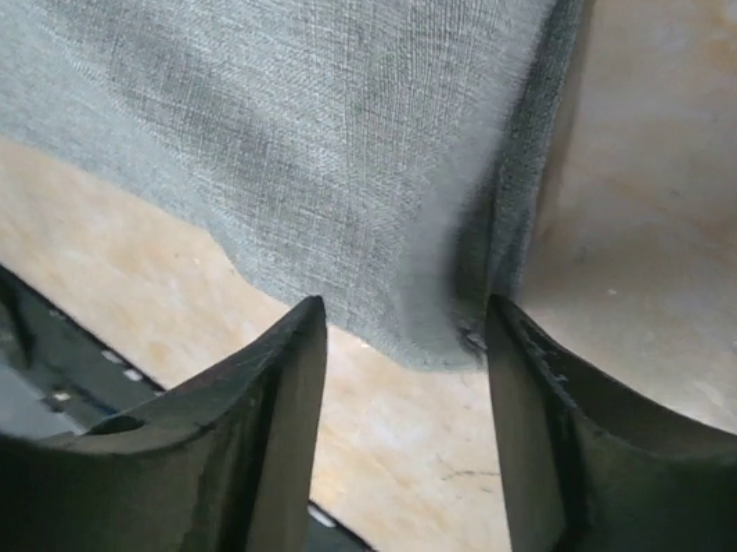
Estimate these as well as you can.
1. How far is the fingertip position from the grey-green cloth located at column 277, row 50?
0.072 meters
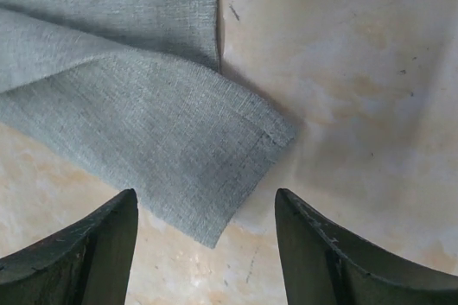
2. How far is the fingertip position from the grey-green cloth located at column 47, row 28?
0.122 meters
